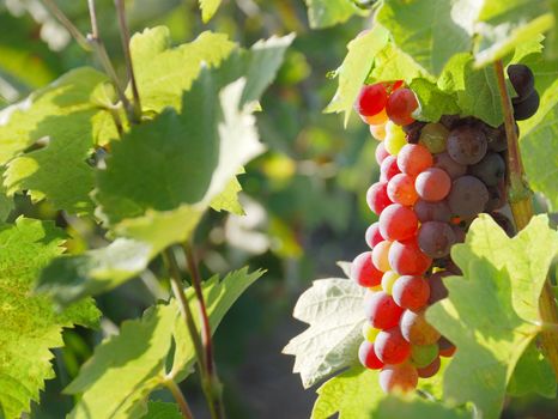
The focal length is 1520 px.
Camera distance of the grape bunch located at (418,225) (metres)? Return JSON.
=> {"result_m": 0.646}
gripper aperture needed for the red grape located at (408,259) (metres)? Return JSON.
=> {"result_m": 0.018}
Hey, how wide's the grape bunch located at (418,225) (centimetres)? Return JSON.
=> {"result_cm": 6.0}
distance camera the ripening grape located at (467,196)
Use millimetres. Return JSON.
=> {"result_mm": 631}
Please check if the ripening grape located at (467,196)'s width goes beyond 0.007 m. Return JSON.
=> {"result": true}
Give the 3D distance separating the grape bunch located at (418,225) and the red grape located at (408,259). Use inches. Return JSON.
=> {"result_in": 0.7}
